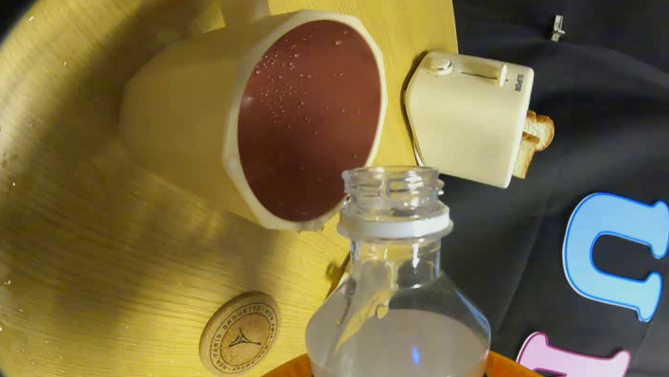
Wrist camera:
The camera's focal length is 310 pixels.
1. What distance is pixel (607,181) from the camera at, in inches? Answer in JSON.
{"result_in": 20.5}
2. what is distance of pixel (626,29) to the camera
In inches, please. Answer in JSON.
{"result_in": 18.6}
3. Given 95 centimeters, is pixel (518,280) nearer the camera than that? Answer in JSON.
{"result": true}
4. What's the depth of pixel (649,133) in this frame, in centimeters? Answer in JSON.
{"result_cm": 50.5}
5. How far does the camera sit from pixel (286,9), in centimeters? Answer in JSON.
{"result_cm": 20.1}
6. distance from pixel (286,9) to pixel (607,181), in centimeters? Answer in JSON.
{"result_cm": 75.6}
